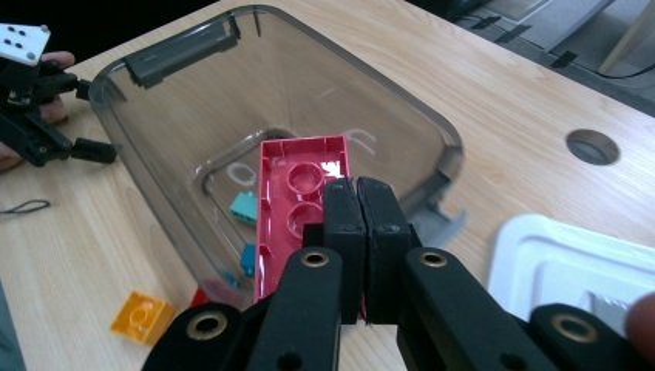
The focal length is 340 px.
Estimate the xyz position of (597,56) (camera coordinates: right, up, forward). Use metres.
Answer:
(1.123, 0.534, 1.384)

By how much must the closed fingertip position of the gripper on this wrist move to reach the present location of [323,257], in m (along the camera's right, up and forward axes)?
(-0.009, -0.008, -0.043)

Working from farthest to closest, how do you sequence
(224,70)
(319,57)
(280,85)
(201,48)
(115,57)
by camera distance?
(115,57) > (280,85) > (224,70) > (201,48) > (319,57)

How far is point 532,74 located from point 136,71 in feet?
1.416

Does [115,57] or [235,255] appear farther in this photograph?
[115,57]

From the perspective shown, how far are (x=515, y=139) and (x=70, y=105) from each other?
0.532 m

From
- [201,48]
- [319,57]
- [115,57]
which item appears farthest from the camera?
[115,57]

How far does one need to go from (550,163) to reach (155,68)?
0.377 meters

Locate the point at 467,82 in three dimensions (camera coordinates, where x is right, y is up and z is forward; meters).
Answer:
(0.172, 0.125, 0.408)

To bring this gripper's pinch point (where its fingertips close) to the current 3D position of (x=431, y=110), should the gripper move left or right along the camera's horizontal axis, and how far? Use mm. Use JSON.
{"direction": "right", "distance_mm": 56}

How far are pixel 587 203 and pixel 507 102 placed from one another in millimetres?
140

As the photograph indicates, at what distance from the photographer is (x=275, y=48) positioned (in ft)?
0.997

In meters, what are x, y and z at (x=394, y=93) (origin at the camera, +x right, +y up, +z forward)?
(0.044, 0.059, 0.215)

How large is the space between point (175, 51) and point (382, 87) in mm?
177

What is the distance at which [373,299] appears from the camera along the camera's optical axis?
0.255 feet

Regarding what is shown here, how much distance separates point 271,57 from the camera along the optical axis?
314 millimetres

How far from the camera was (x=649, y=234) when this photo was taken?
11.38 inches

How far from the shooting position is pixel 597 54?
1388mm

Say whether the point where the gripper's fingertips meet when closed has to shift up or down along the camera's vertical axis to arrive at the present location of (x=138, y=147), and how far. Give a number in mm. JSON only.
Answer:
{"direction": "up", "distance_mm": 30}

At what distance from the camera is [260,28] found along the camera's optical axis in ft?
0.970

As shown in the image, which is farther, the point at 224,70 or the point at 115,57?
the point at 115,57

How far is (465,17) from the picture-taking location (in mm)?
1591

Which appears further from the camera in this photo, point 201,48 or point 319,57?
point 201,48

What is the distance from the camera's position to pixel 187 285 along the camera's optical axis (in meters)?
0.285

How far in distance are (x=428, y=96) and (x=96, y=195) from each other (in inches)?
14.95

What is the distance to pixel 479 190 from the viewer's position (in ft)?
1.057

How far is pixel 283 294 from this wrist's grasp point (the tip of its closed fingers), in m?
0.057
